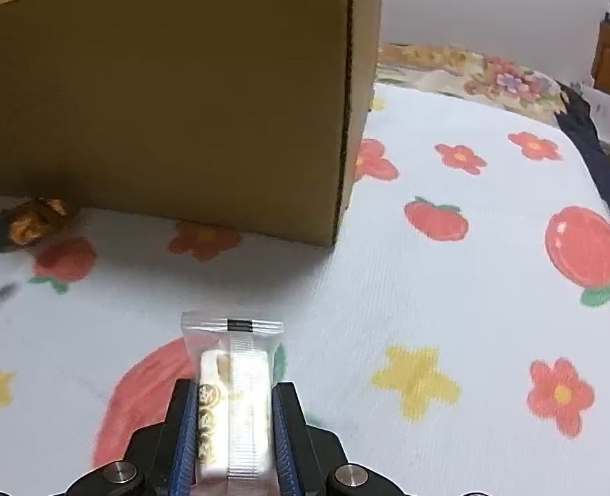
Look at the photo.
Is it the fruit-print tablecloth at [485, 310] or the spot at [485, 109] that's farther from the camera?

the spot at [485, 109]

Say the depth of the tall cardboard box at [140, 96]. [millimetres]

153 millimetres

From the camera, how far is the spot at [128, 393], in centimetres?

13.4 centimetres

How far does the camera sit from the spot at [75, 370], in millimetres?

139 millimetres

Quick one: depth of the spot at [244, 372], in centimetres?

11.1 centimetres

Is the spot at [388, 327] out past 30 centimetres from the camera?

nope

